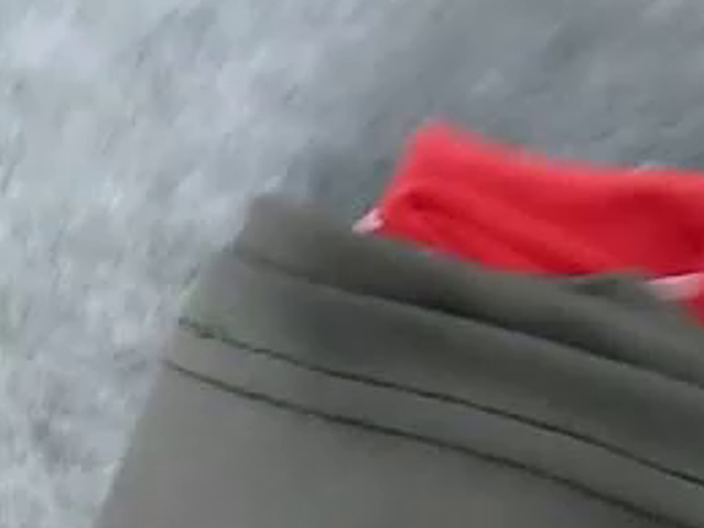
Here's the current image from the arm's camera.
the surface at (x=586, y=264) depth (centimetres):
20.6
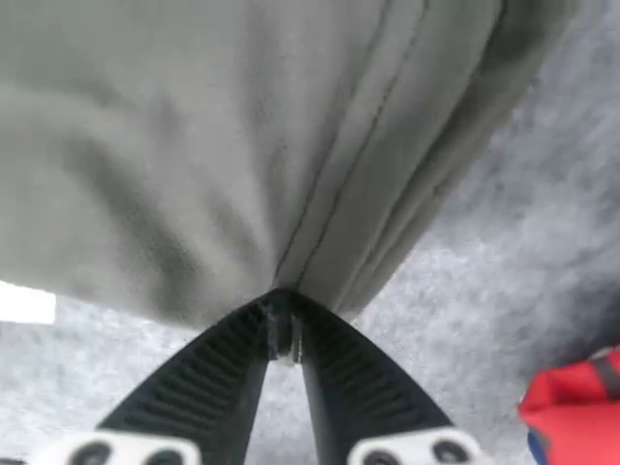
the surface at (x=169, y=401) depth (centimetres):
8.7
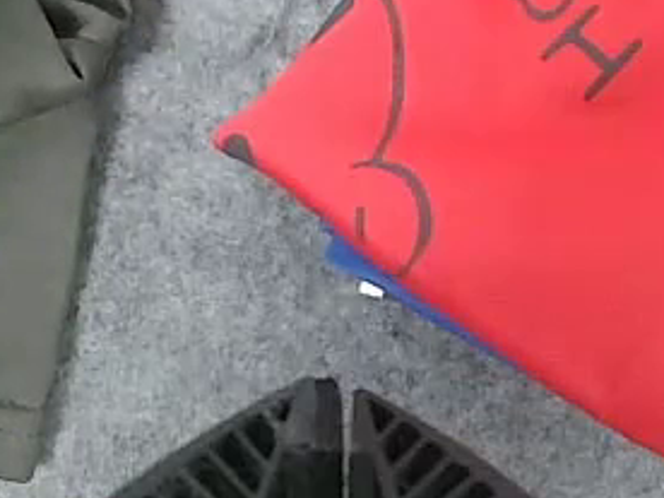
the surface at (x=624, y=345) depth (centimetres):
21.0
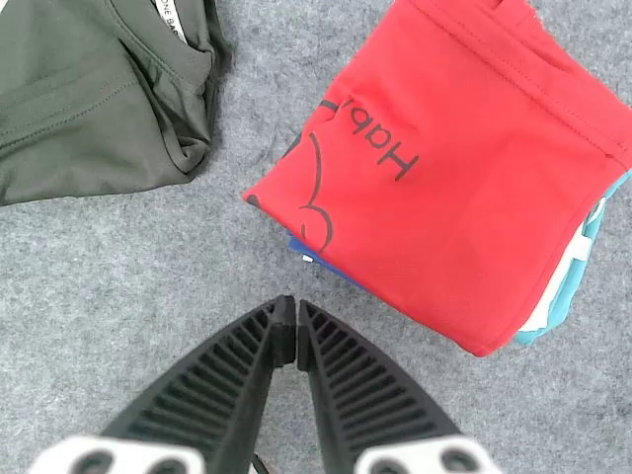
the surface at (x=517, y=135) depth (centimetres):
22.8
